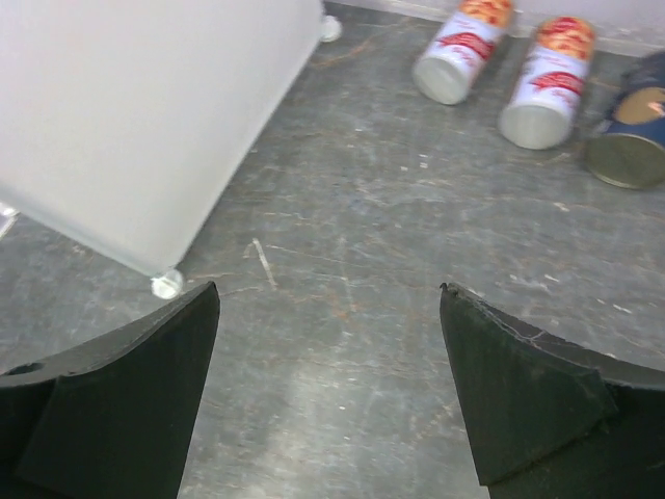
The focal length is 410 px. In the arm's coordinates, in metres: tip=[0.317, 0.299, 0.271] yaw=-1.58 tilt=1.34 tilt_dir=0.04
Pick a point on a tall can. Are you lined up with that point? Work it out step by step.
Tall can: at (447, 70)
Where the gripper would land if it went straight down: (385, 384)
Offset right in the image: about 0.089 m
Offset up in the image: about 0.309 m
Image right, in the arm's axes = (cos(yaw), sin(yaw)) = (cos(-1.58), sin(-1.58)) = (-0.009, -1.000)
Image up, in the arm's axes = (-sin(yaw), cos(yaw)) = (1.000, -0.009)
Move = offset right * image right + offset up * image up = 0.089 * (-0.009, -1.000) + 0.309 * (1.000, -0.009) = (0.308, -0.092) m
Target = tip + move = (0.317, 0.299) + (0.308, -0.092) = (0.625, 0.207) m
Length of the move = sqrt(0.308^2 + (-0.092)^2) = 0.321 m
Lined up (within 0.02 m)? 0.321 >= 0.02, so no
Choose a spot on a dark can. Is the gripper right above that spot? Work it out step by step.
Dark can: at (627, 145)
Where the gripper would land if it went straight down: (385, 384)
Offset right in the image: about 0.229 m
Offset up in the image: about 0.186 m
Image right, in the arm's axes = (cos(yaw), sin(yaw)) = (cos(-1.58), sin(-1.58)) = (-0.009, -1.000)
Image up, in the arm's axes = (-sin(yaw), cos(yaw)) = (1.000, -0.009)
Move = offset right * image right + offset up * image up = 0.229 * (-0.009, -1.000) + 0.186 * (1.000, -0.009) = (0.184, -0.231) m
Target = tip + move = (0.317, 0.299) + (0.184, -0.231) = (0.501, 0.068) m
Length of the move = sqrt(0.184^2 + (-0.231)^2) = 0.295 m
Lined up (within 0.02 m)? 0.295 >= 0.02, so no
